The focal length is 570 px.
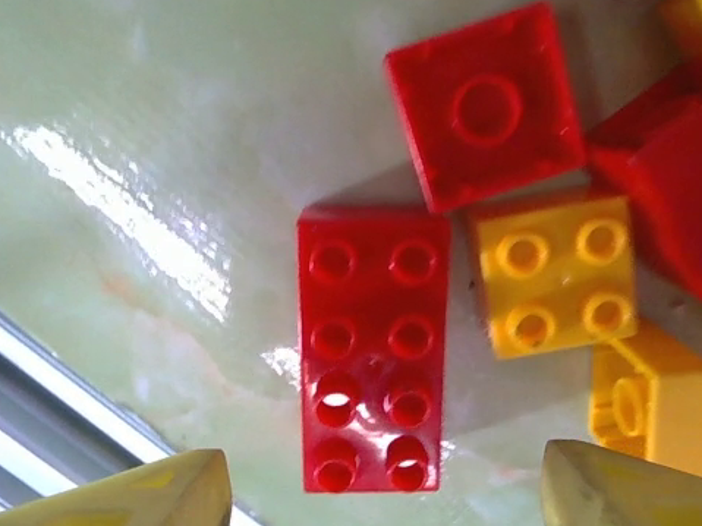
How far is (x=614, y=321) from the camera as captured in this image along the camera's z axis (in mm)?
118

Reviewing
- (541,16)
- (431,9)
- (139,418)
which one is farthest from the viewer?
(139,418)

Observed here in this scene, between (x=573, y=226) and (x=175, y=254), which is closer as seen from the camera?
(x=573, y=226)

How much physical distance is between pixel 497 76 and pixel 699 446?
8.6cm

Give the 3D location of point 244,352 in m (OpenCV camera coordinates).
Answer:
(-0.026, 0.022, 0.144)

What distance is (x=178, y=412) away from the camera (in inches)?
5.83

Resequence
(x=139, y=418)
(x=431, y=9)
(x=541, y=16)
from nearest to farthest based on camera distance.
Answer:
(x=541, y=16) < (x=431, y=9) < (x=139, y=418)

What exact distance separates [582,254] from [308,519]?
10.1 cm

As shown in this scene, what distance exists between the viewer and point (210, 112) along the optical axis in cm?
12.9

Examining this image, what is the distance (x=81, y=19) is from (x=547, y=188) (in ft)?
0.36

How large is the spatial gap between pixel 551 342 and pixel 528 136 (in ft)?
0.14

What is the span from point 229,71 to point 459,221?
0.205ft

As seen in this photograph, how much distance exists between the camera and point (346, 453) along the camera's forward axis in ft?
0.42

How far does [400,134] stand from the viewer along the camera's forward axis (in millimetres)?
130

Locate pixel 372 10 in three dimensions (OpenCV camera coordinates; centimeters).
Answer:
(0.5, -5.5, 12.3)

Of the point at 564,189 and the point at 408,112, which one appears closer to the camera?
the point at 408,112

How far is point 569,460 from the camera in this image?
0.261ft

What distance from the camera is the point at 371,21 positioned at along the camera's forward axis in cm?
12.4

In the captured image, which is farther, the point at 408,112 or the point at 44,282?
the point at 44,282

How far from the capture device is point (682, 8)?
11.3 centimetres

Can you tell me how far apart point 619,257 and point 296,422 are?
0.09 meters

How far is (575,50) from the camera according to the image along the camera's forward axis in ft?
0.41

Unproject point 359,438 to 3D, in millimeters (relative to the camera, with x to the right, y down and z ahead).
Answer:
(2, 39, 129)
